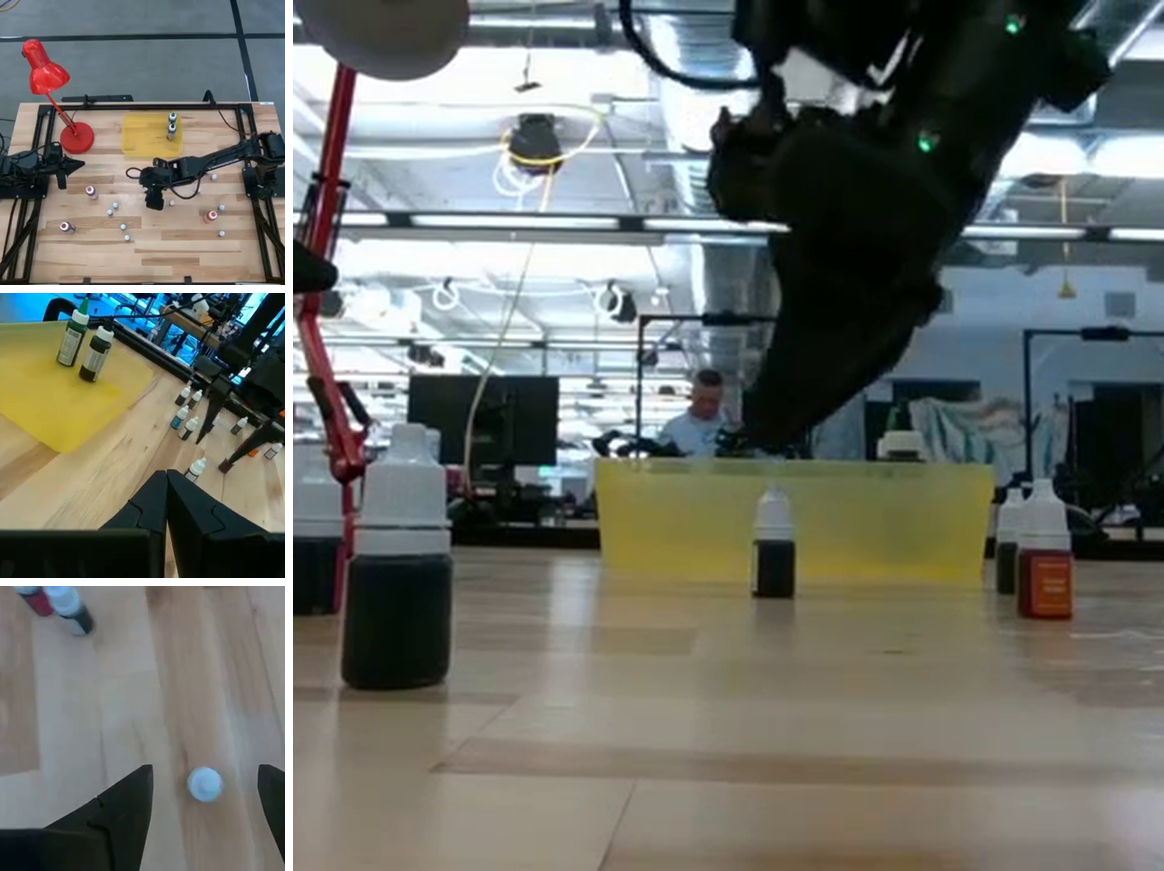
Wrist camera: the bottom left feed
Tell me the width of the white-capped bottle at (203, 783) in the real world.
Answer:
About 0.8 inches, judging by the image.
